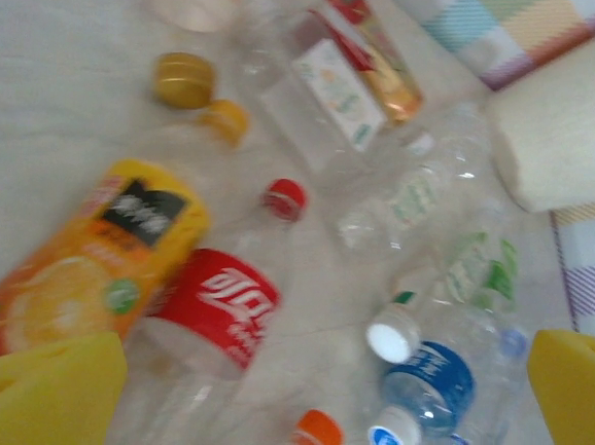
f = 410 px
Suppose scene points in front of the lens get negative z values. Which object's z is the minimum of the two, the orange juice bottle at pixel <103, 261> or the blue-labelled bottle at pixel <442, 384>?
the blue-labelled bottle

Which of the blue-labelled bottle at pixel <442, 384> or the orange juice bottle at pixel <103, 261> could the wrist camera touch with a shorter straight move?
the orange juice bottle

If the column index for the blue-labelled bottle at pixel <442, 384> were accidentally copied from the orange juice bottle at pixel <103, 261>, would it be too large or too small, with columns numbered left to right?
too small

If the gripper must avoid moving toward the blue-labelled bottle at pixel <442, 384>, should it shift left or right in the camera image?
left

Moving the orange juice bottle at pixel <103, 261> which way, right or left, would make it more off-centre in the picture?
left

